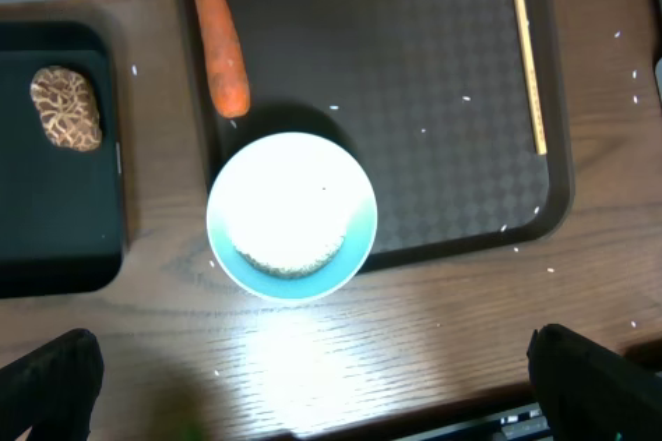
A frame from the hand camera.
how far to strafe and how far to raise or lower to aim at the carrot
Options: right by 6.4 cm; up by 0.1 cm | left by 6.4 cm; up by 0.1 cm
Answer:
left by 6.4 cm; up by 0.1 cm
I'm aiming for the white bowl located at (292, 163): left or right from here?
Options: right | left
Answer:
left
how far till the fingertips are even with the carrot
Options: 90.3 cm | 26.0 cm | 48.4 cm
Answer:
26.0 cm
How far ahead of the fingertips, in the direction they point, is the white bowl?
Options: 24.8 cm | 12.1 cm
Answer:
24.8 cm
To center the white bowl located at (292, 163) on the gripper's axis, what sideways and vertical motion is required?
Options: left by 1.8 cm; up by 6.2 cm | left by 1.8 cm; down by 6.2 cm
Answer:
left by 1.8 cm; down by 6.2 cm
